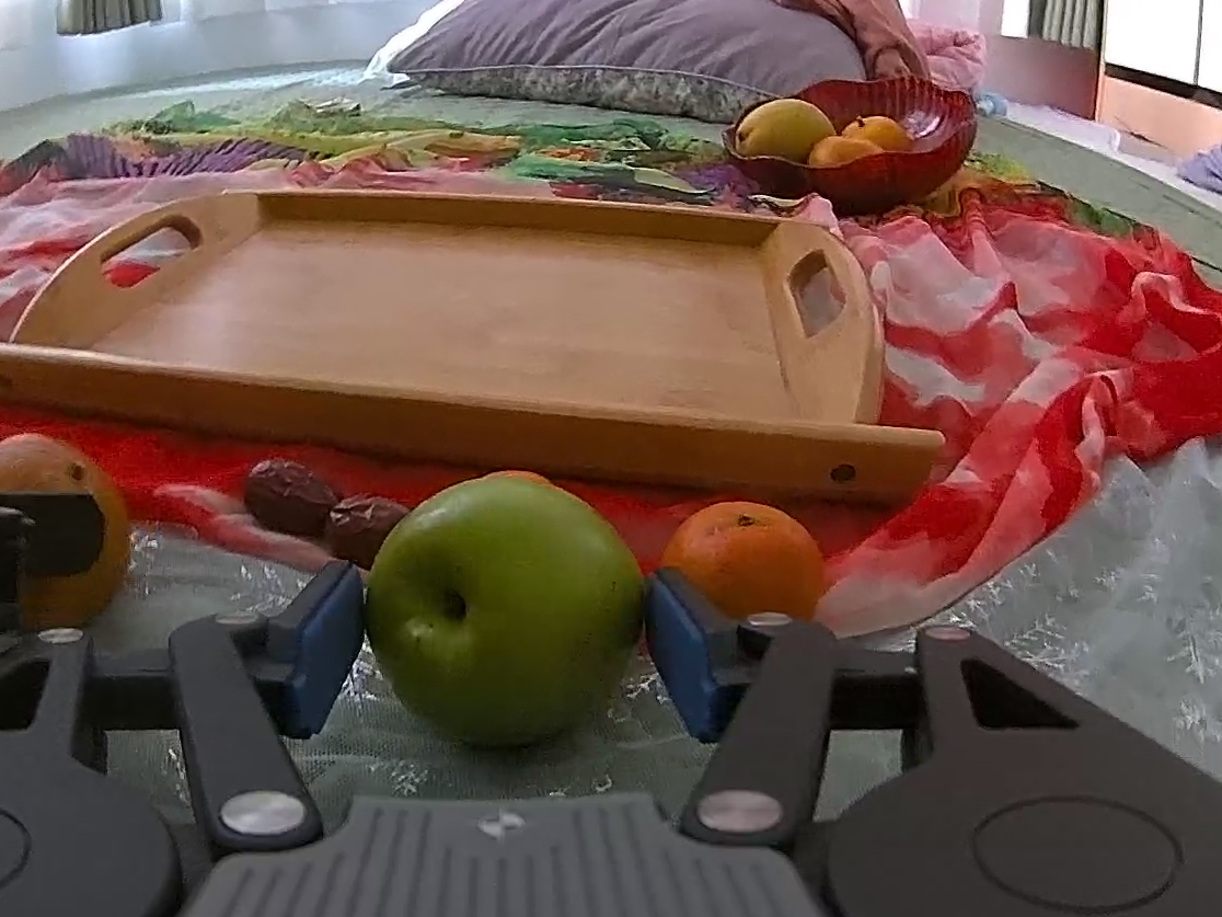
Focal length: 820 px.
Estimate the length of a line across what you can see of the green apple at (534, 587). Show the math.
True size: about 4.7 cm
Edge pixels: (396, 695), (612, 527)
Size in the image = sqrt((612 - 396)^2 + (695 - 527)^2) = 274 px
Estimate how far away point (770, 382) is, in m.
0.307
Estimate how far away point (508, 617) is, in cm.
12.6
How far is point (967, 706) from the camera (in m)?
0.067
